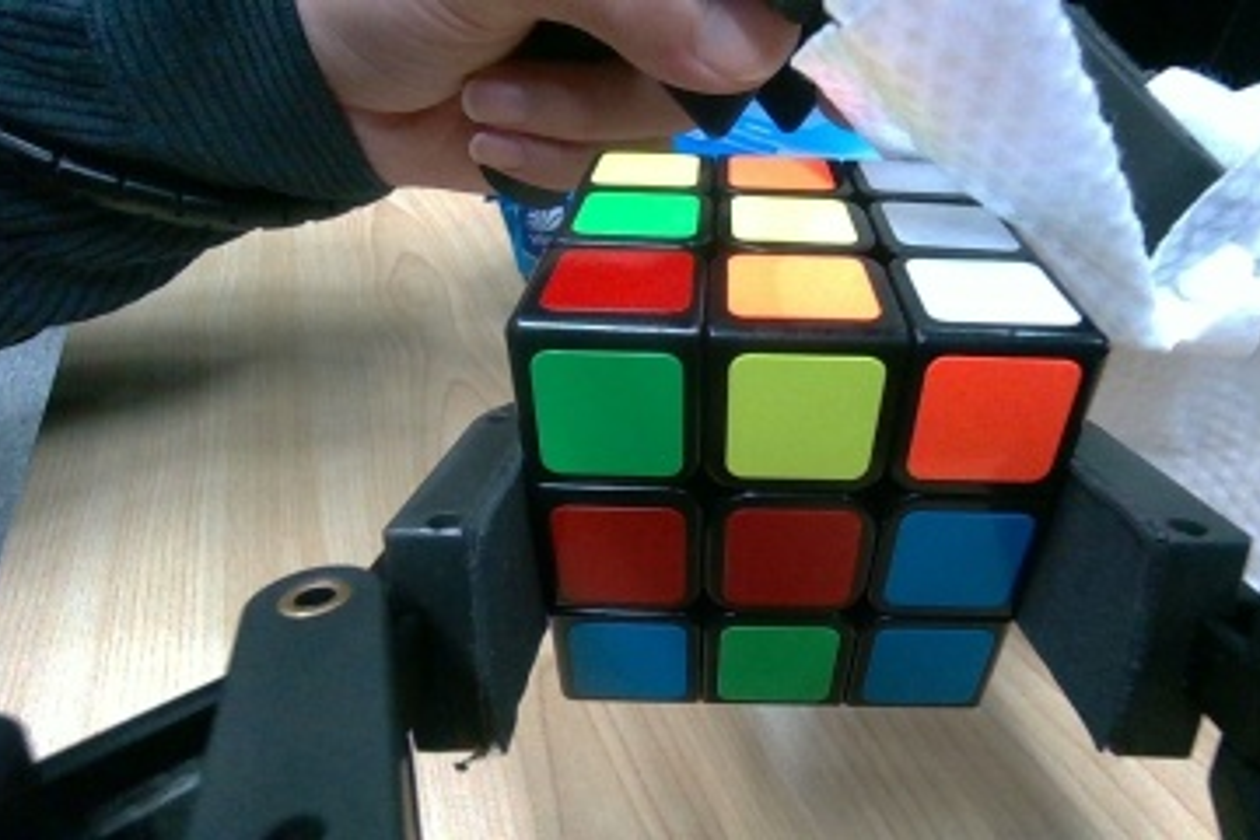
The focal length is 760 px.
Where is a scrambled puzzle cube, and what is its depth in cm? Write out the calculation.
Position in the image: (799, 460)
Endpoints: (521, 426), (1074, 435)
Size in the image = √((1074 - 521)² + (435 - 426)²) = 553 px
Real size ≈ 5.7 cm
Depth = focal length × real size / size in the image = 760 × 5.7 / 553 = 7.8 cm
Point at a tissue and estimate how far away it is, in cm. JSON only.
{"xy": [1188, 264], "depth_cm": 12.1}
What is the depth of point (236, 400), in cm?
25.1
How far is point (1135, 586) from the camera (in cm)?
7.0
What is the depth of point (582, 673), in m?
0.097
